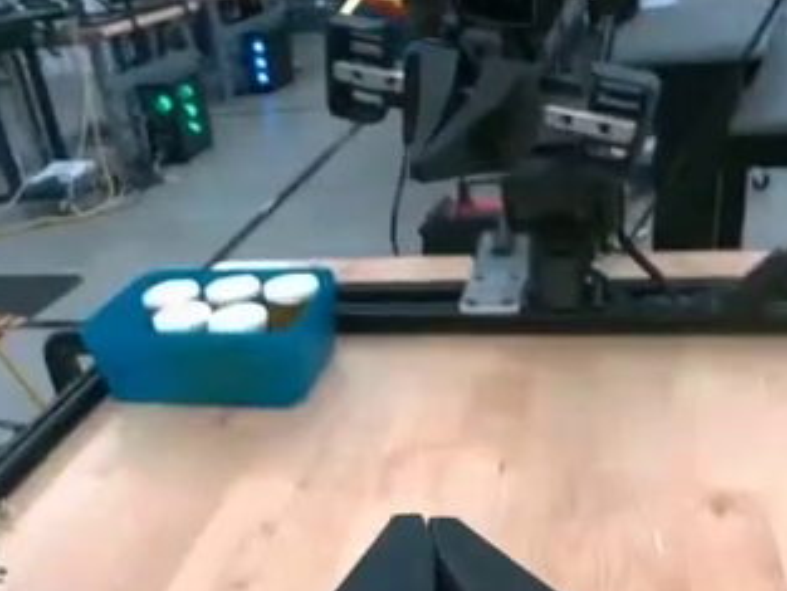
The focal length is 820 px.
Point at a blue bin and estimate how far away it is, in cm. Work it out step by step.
Position in the image: (240, 370)
Edges: (84, 338), (333, 338)
Size in the image = 333 - 84 = 249 px
Physical size ≈ 19.5 cm
Depth = focal length · physical size / size in the image = 820 · 19.5 / 249 = 64.2 cm
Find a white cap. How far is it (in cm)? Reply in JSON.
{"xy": [240, 318], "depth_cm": 61.6}
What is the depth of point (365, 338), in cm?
71.1
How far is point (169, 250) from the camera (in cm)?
345.6
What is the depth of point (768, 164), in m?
0.921
